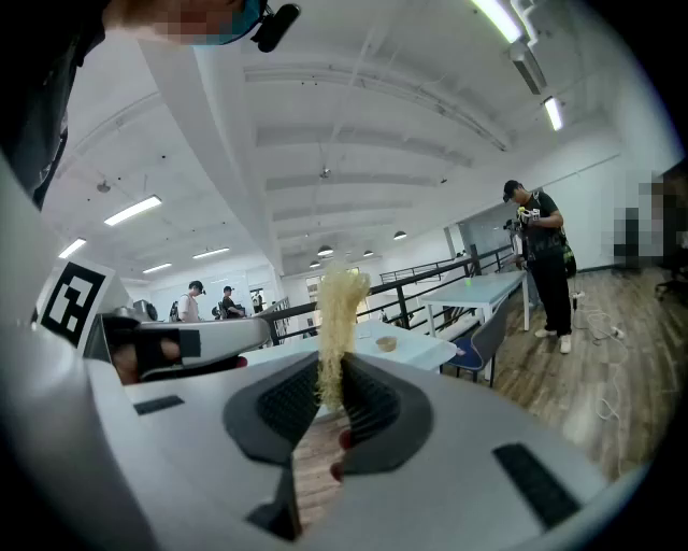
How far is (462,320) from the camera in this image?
2072mm

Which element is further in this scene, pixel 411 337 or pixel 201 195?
pixel 201 195

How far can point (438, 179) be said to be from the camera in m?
4.529

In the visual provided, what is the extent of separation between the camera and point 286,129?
6.586ft

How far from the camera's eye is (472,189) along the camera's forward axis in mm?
3713

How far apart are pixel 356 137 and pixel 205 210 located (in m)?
3.850

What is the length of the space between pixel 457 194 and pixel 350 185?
3518mm

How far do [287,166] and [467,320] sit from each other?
4302mm

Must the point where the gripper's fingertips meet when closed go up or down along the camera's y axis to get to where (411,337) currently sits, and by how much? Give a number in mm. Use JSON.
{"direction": "down", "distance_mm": 302}

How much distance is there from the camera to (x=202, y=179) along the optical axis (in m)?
2.377

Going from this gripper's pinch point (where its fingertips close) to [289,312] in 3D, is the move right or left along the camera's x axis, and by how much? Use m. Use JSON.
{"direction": "left", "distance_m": 0.403}

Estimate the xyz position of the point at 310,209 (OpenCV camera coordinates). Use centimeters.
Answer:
(-77.9, -199.0, 477.1)

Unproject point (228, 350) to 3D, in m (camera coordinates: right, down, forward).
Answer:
(-0.082, 0.059, 0.105)

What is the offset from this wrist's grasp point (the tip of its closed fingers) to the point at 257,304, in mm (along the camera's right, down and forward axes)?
(-2691, 990, 5159)

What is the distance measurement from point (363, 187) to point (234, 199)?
3.838 meters

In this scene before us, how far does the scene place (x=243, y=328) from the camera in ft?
0.400

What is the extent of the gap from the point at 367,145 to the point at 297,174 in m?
1.645

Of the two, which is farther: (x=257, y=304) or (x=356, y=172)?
(x=257, y=304)

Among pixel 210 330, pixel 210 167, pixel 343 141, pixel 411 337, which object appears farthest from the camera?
pixel 343 141

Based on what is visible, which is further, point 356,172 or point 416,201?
point 416,201

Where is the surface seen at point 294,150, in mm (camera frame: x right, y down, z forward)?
(-773, -2315, 2557)

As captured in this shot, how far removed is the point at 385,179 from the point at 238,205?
411.0 cm

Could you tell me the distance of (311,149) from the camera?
262.2 cm

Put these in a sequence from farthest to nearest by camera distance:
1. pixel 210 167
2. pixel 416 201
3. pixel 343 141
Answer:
pixel 416 201
pixel 343 141
pixel 210 167

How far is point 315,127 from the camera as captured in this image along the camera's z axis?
2.118m

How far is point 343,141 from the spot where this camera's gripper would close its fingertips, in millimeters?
3363

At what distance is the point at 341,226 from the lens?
6.176m
